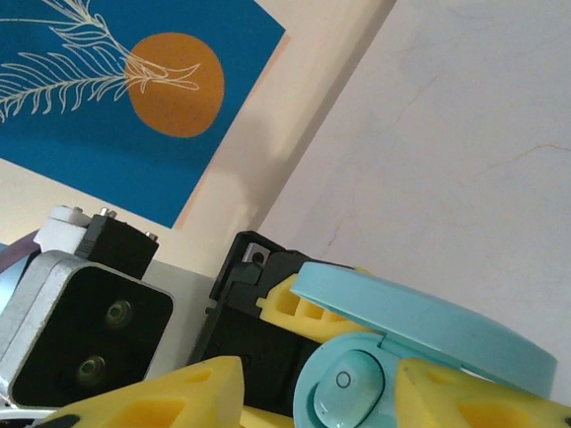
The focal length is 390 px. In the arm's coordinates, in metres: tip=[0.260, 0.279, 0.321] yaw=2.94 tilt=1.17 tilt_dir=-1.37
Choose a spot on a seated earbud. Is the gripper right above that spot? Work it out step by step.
Seated earbud: at (346, 390)
Where the gripper would land: (347, 382)
Offset right in the image ~ -0.001 m
Offset up in the image ~ -0.002 m
Image right, in the arm's axes = (cos(yaw), sin(yaw)) = (cos(2.94), sin(2.94)) = (-0.980, 0.200)
Image up, in the arm's axes = (-sin(yaw), cos(yaw)) = (-0.200, -0.980)
Move = offset right * image right + offset up * image up = -0.001 * (-0.980, 0.200) + (-0.002) * (-0.200, -0.980) = (0.001, 0.002) m
Goal = tip + move = (0.260, 0.279) + (0.001, 0.002) = (0.261, 0.281) m
Distance to move = sqrt(0.001**2 + 0.002**2) = 0.002 m
Lined up (within 0.02 m)? 0.002 < 0.02, so yes
